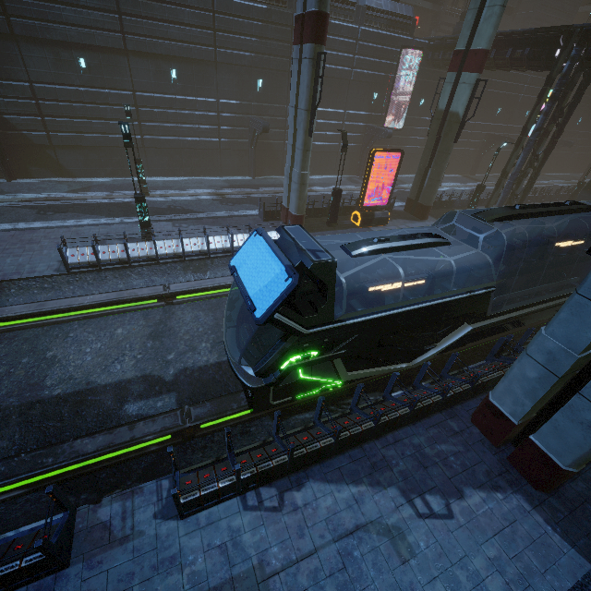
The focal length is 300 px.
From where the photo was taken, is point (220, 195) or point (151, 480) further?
point (220, 195)

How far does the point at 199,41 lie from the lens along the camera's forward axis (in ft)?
69.5

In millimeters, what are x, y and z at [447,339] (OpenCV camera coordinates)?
(4960, 1432, 9648)

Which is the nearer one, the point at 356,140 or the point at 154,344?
the point at 154,344

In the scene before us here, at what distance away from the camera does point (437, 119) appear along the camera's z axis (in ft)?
65.5

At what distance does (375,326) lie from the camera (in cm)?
755

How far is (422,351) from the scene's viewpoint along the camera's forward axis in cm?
947

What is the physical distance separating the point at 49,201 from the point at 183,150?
419 inches

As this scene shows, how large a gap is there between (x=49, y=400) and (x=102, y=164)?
20832 mm

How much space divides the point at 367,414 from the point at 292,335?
131 inches

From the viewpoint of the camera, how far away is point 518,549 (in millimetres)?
6359

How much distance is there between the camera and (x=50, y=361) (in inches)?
408

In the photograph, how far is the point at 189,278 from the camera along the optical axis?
14734 mm

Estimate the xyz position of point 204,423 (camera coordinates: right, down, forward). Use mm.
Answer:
(-2602, 3659, 8453)

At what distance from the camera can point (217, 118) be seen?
958 inches

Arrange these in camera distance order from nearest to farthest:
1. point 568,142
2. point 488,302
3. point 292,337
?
point 292,337 < point 488,302 < point 568,142

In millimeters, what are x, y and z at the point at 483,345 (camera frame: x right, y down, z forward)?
(8381, 2245, 13180)

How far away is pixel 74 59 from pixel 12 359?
807 inches

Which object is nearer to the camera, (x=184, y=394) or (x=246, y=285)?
(x=246, y=285)

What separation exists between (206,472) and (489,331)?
33.9 feet

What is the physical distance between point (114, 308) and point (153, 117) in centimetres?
1765

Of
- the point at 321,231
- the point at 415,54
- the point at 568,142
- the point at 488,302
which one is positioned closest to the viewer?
the point at 488,302

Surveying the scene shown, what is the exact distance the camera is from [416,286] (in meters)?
8.67
